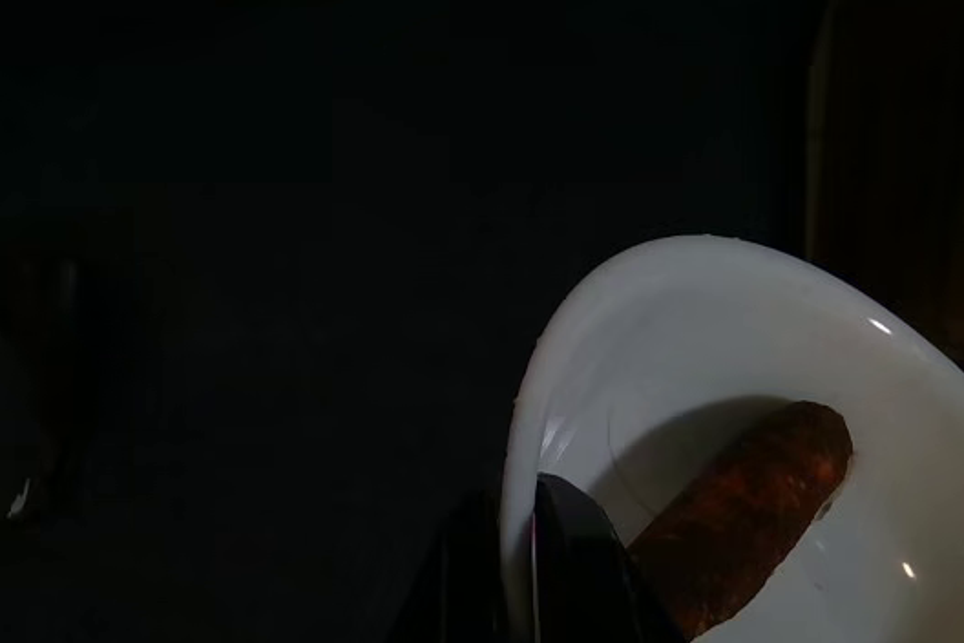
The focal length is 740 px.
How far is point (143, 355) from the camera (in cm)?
54.8
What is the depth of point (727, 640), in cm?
14.8
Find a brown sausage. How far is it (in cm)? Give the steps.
Position in the image: (743, 508)
Edges: (704, 467), (789, 552)
Span in the image = √((789 − 704)² + (552 − 467)²) = 120 px
Physical span ≈ 2.2 cm
Depth = focal length × physical span ÷ span in the image = 740 × 2.2 ÷ 120 = 13.6 cm
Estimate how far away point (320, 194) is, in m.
0.586
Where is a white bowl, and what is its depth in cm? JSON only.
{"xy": [888, 388], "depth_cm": 16.0}
